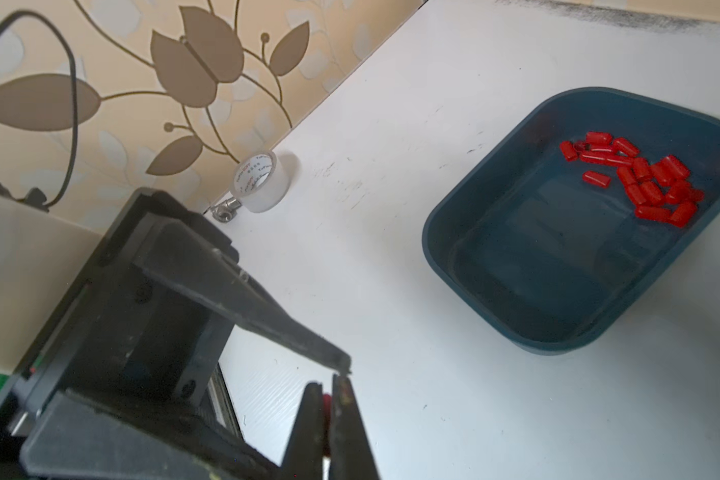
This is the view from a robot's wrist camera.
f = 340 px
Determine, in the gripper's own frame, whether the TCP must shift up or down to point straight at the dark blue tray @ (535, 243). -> down
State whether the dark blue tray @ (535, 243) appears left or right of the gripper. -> right
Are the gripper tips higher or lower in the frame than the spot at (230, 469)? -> higher
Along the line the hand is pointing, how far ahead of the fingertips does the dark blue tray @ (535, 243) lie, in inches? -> 9.5 inches
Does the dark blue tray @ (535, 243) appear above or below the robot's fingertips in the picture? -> above
